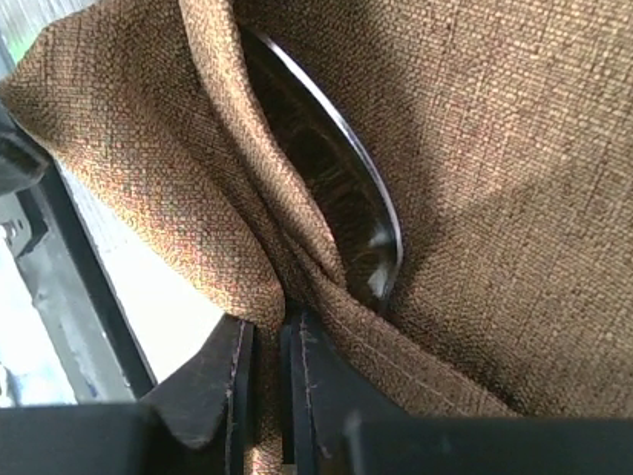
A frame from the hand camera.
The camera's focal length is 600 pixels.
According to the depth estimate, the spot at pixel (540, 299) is 10.5 cm from the camera.
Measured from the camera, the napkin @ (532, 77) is 9.3 cm away.
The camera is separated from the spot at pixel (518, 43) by 9.3 cm.
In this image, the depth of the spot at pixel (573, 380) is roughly 10.5 cm.
